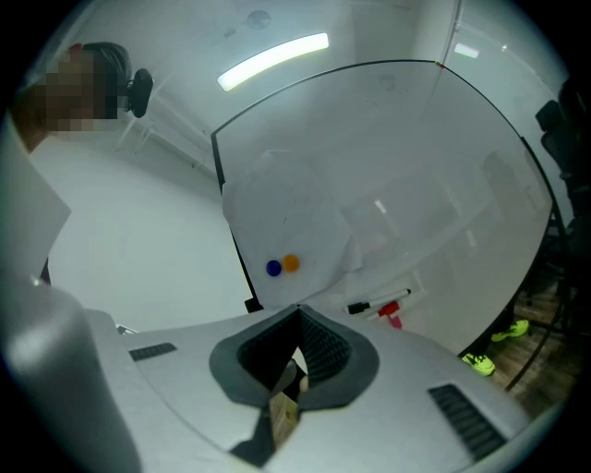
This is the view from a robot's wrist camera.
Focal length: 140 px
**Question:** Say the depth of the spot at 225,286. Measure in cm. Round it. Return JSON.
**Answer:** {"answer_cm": 173}

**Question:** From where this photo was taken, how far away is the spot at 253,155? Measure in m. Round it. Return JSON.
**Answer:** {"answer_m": 0.32}

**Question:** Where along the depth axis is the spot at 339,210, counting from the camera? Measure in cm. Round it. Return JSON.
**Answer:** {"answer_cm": 24}

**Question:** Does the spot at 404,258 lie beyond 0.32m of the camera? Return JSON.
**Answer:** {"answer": false}

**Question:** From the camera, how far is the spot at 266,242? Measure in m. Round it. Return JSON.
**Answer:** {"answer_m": 0.27}

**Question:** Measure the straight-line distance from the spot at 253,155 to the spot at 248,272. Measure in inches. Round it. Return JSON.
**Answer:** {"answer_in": 11}

